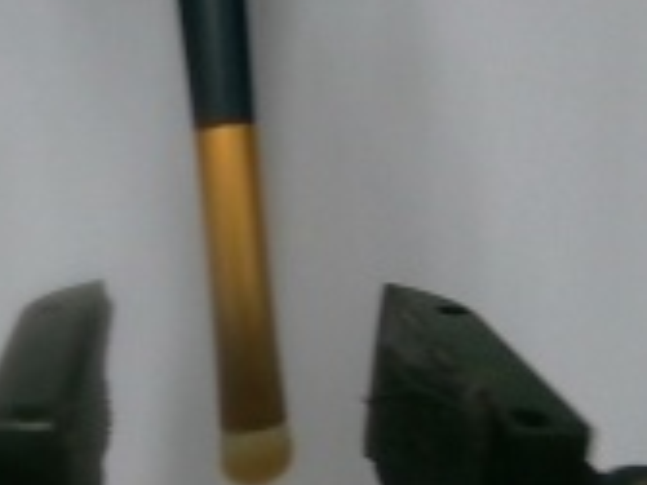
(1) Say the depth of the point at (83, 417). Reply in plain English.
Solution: I'd say 79 mm.
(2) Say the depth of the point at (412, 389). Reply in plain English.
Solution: I'd say 93 mm.
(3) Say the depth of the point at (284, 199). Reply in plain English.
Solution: I'd say 232 mm.
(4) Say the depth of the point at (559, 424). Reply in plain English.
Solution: I'd say 77 mm.
